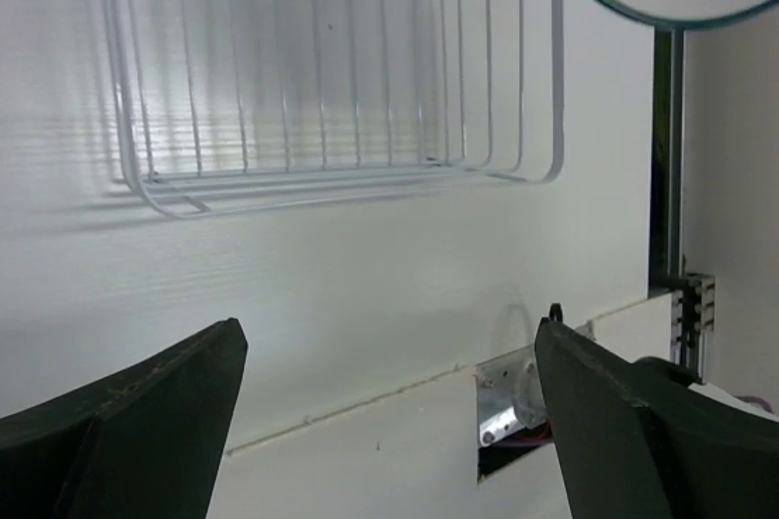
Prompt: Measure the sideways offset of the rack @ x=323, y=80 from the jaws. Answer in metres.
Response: left: 0.058

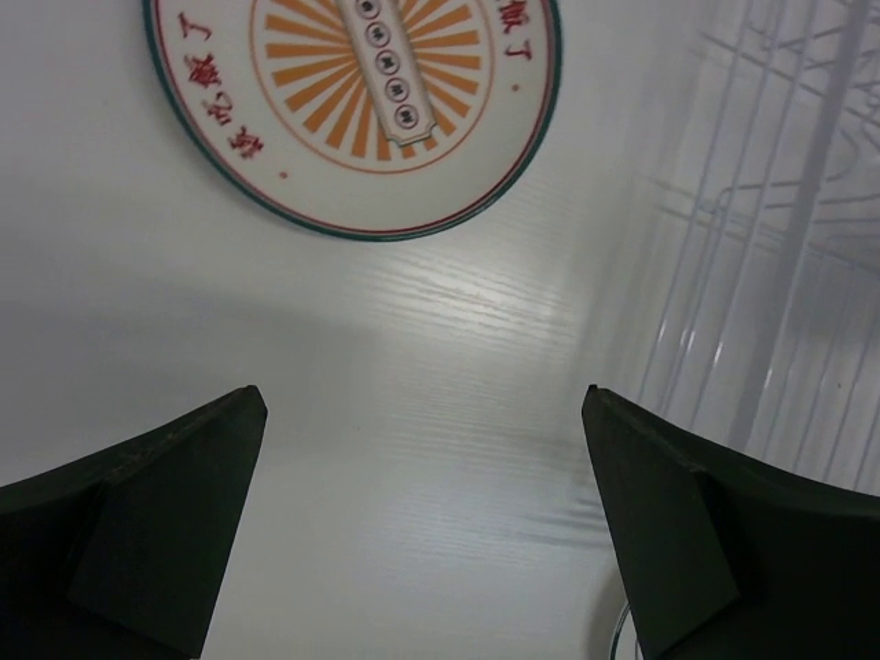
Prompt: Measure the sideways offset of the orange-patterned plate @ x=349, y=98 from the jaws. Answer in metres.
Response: left: 0.040

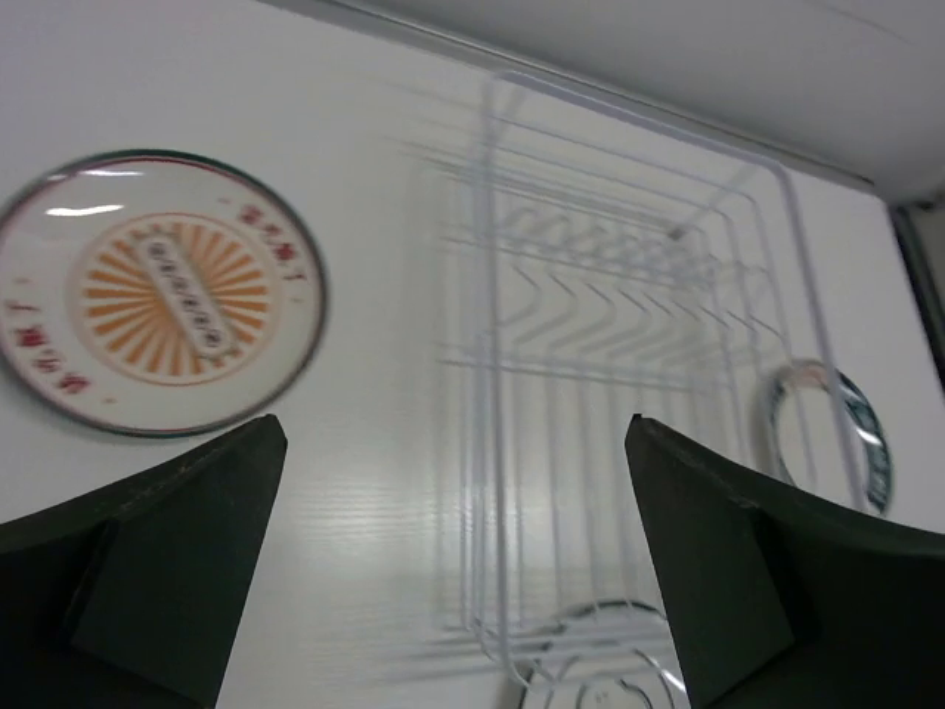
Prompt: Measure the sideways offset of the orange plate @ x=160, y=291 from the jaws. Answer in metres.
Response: left: 0.198

